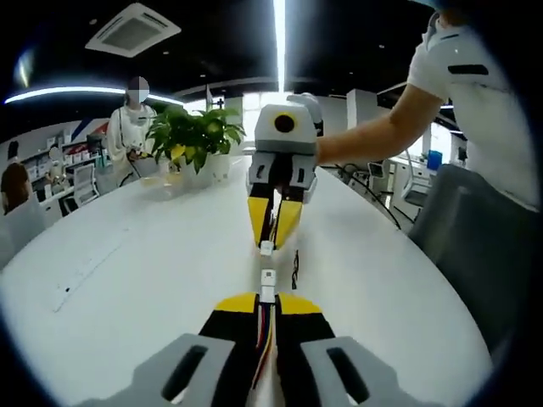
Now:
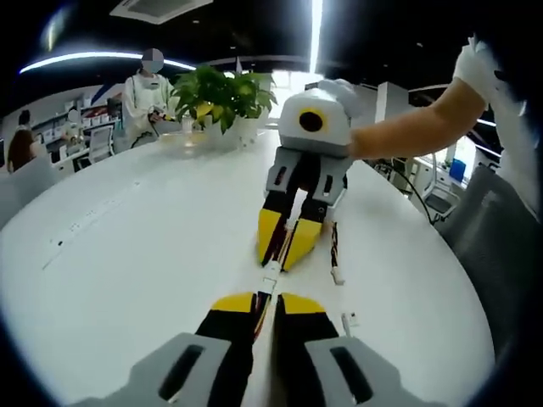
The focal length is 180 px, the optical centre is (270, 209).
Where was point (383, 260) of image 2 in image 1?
[344, 273]
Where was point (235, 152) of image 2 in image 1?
[211, 188]
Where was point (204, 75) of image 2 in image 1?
[174, 119]
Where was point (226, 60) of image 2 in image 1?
[198, 88]
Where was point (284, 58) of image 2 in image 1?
[253, 81]
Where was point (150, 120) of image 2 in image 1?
[129, 159]
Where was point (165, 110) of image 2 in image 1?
[141, 148]
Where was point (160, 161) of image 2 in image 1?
[144, 204]
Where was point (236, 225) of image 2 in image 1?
[215, 260]
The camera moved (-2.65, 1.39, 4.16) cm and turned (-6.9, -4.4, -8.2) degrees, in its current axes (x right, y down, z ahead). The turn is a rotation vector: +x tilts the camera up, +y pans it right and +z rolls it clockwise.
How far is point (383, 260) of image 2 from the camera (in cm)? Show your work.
In image 1: (344, 273)
Lens distortion: too large to triangulate
Depth by eye ~ 16.7 cm
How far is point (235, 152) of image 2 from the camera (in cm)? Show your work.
In image 1: (211, 188)
Lens distortion: small
Corrected for the turn = (211, 188) rotated by (6.9, 4.4, 8.2) degrees = (230, 159)
Disparity in y = 159 - 152 = 7 px, too small to triangulate
Depth by eye ~ 57.4 cm
